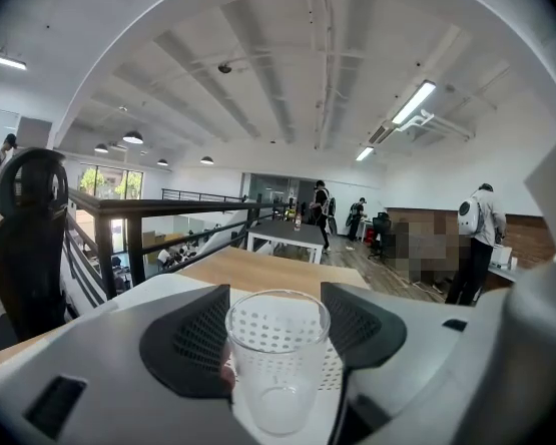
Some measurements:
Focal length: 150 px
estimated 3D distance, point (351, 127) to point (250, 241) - 4.39 m
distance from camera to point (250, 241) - 1.56 m
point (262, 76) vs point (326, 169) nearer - point (262, 76)
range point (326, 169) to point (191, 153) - 6.00 m
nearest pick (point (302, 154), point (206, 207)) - point (206, 207)
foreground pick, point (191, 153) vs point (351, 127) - point (351, 127)
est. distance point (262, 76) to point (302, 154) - 3.64 m
